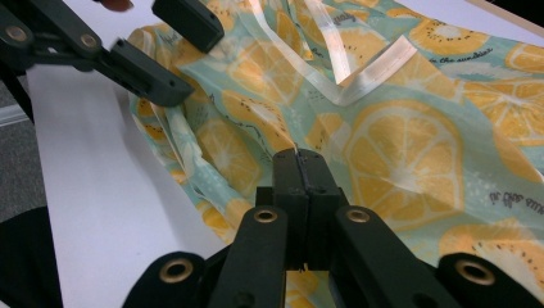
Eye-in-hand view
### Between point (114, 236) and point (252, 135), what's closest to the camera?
Point (252, 135).

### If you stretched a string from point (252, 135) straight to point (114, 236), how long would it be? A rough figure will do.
0.09 m.

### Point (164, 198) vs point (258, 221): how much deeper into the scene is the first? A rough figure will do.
0.10 m.

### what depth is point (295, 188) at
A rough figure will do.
0.08 m.

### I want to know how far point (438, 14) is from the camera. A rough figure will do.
0.34 m.

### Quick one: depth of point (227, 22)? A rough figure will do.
0.17 m.

